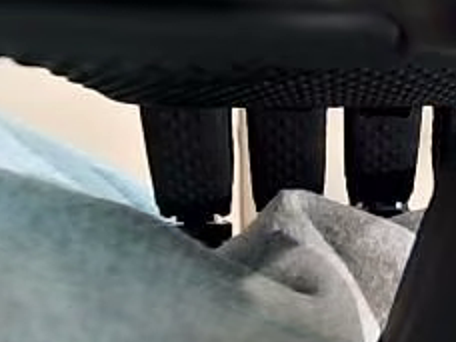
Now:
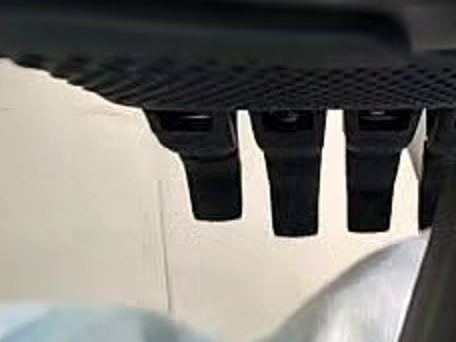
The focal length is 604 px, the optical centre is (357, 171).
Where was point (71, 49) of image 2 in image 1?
on the gripper
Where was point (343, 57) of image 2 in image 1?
on the gripper
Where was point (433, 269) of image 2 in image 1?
on the gripper
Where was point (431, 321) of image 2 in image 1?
on the gripper
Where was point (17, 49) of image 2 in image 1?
on the gripper
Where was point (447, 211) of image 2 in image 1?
on the gripper
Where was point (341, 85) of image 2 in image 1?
on the gripper
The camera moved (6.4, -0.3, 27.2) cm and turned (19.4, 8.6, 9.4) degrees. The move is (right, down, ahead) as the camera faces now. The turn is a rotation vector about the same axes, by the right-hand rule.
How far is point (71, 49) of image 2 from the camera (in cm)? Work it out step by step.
Same point in image 1: it moves with the camera, so can't triangulate
Depth by eye: about 6.2 cm
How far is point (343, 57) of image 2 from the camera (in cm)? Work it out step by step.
Same point in image 1: it moves with the camera, so can't triangulate
Depth by eye: about 6.7 cm
